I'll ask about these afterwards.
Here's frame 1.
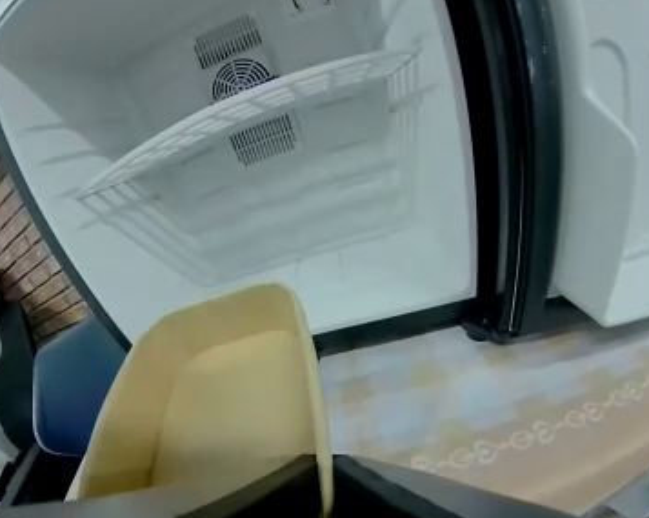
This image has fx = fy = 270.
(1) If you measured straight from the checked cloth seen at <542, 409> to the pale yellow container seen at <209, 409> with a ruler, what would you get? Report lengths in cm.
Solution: 25.6 centimetres.
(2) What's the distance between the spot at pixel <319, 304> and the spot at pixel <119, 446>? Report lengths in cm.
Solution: 24.3 centimetres.
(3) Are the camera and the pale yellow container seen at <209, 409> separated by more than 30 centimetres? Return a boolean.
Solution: False
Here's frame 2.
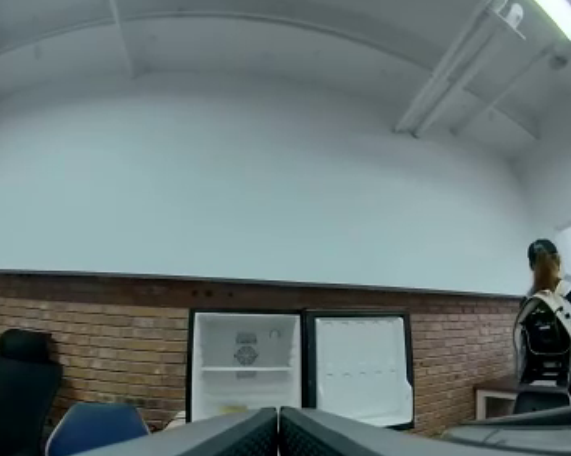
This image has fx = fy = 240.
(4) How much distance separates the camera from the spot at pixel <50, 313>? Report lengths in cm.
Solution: 99.7 centimetres.
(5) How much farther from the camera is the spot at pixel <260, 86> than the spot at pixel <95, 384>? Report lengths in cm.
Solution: 102.4 centimetres.
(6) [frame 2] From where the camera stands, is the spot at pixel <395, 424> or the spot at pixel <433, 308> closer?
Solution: The spot at pixel <395, 424>.
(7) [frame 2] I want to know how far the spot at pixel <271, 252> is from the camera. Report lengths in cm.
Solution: 129.2 centimetres.
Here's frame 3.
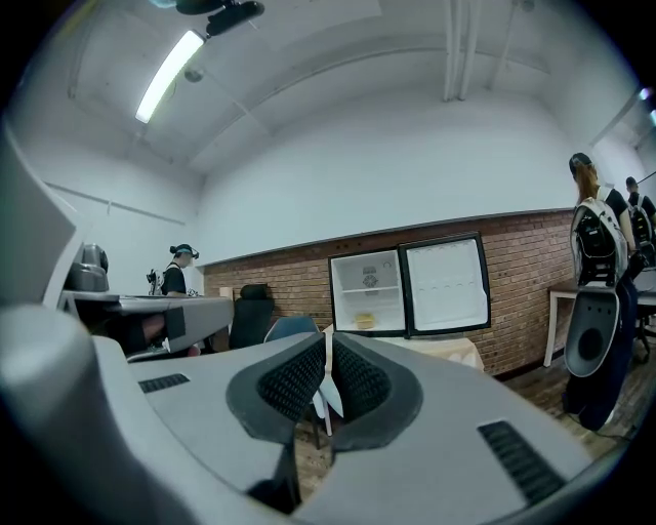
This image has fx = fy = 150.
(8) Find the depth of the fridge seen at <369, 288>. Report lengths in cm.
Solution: 103.6 centimetres.
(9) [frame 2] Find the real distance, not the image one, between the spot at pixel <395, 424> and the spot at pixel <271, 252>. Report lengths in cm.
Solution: 97.4 centimetres.
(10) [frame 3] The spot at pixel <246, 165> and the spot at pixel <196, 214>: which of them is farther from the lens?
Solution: The spot at pixel <196, 214>.
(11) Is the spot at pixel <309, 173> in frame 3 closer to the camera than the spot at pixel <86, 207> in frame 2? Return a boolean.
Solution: False
